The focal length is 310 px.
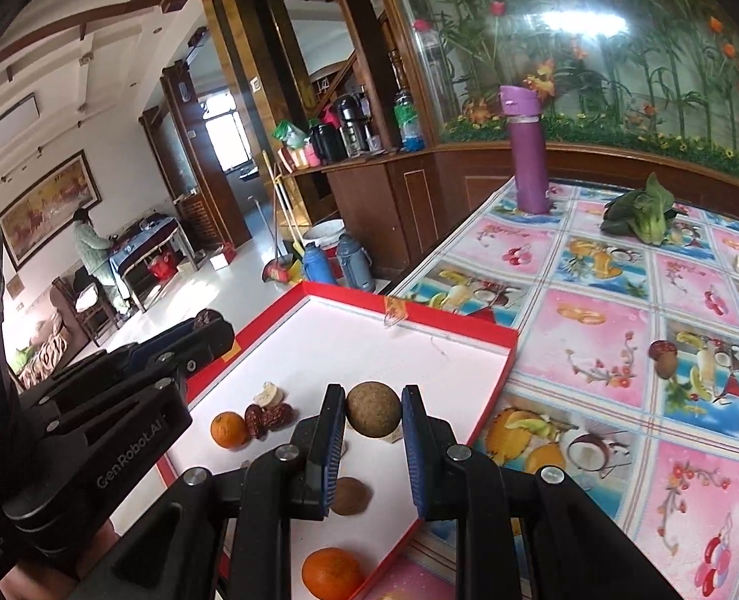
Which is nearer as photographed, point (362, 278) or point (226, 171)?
point (362, 278)

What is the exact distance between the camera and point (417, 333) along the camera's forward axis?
0.942ft

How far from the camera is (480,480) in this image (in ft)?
0.21

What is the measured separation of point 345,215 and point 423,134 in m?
0.66

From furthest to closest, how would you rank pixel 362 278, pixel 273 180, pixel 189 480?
pixel 273 180 → pixel 362 278 → pixel 189 480

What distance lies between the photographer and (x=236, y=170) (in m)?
4.22

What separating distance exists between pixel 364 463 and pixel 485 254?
0.31 metres

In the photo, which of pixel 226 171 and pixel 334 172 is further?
pixel 226 171

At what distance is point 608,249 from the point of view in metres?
0.33

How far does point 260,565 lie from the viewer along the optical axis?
0.04m

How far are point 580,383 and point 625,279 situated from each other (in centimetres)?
17.6

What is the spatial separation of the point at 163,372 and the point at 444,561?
177 millimetres

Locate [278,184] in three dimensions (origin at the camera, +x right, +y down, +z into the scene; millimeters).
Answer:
(-606, -775, 1919)

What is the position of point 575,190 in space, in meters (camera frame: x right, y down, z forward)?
(0.415, -0.227, 0.499)

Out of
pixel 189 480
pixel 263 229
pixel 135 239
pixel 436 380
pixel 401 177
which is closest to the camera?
pixel 189 480

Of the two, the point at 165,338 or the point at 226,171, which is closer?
the point at 165,338

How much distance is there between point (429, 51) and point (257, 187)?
356.0 centimetres

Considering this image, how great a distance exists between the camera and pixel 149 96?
8.620ft

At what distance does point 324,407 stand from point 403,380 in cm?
15.3

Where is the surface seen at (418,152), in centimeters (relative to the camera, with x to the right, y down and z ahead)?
(22.7, -69.7, 133.4)

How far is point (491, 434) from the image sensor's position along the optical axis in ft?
0.64

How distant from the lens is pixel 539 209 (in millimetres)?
456

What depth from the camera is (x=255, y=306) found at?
6.753 feet
